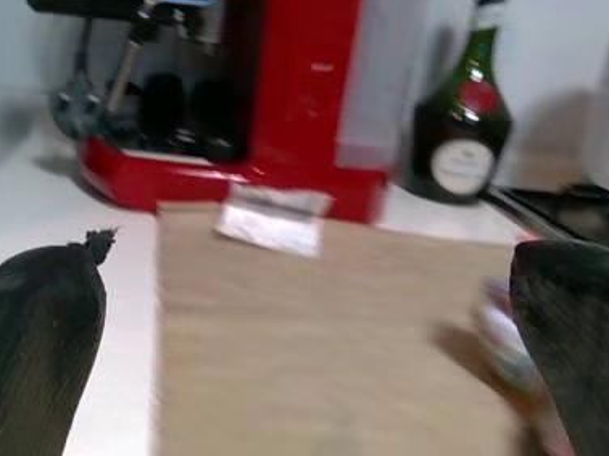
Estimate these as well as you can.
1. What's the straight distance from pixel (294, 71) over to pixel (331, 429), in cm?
~28.5cm.
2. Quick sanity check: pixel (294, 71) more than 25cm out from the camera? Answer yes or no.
Yes.
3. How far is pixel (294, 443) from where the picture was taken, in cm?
~25.8cm.
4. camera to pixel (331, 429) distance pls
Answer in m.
~0.271m.
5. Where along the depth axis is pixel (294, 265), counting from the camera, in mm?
~431mm.
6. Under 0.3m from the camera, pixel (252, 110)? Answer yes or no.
No.
